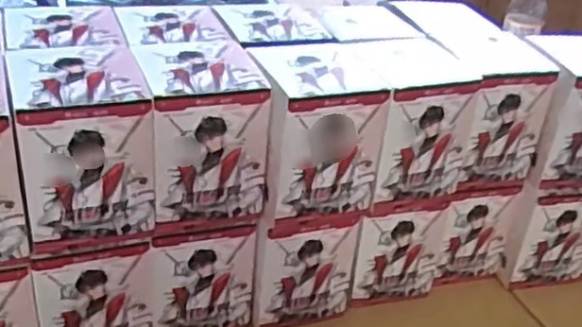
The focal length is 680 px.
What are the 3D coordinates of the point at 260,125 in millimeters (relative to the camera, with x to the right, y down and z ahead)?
(-21, -26, 476)

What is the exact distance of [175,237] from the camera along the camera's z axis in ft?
1.63

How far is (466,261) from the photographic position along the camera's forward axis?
0.64m

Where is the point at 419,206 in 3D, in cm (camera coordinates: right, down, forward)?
(10.8, 3.6, 56.2)

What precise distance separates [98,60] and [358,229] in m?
0.24

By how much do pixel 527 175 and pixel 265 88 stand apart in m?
0.28

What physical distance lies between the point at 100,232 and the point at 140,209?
3.1 cm

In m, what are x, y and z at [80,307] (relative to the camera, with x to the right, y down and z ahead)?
(-0.152, 0.105, 0.492)

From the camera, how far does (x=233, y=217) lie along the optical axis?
509 mm

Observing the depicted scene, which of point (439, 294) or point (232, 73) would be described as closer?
point (232, 73)

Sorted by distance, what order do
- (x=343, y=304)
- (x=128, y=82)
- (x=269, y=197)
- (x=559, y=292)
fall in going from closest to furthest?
(x=128, y=82), (x=269, y=197), (x=343, y=304), (x=559, y=292)

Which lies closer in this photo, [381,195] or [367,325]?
[381,195]

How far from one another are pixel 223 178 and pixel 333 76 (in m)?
0.11

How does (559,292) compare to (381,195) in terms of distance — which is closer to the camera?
(381,195)

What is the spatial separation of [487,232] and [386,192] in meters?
0.15

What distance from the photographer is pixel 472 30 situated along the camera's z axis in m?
0.61

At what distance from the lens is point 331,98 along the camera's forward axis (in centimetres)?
46.6

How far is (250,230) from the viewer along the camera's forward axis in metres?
0.52

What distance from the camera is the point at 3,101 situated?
403 millimetres

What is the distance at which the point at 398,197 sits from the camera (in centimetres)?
54.3

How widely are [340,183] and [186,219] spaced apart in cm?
11.7

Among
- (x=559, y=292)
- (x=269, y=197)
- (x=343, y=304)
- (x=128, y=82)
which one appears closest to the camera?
(x=128, y=82)

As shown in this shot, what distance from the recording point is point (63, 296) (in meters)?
0.48
